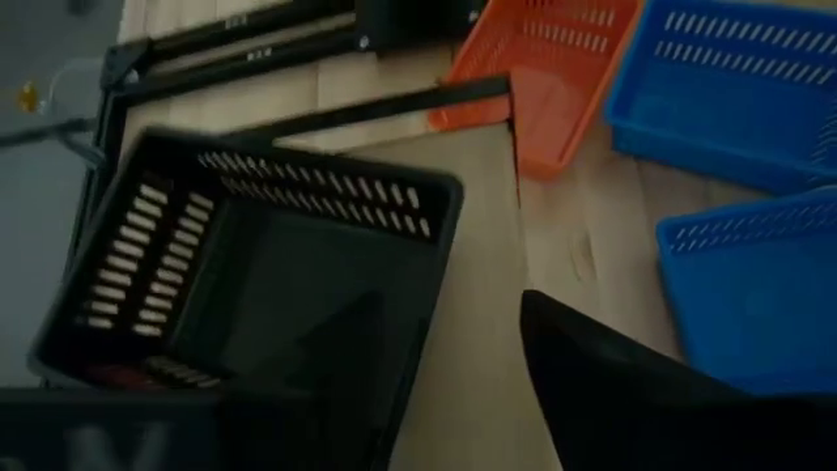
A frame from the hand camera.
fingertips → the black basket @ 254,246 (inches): 5.6
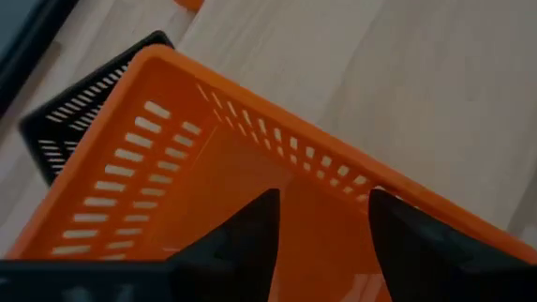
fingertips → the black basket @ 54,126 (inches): 12.2
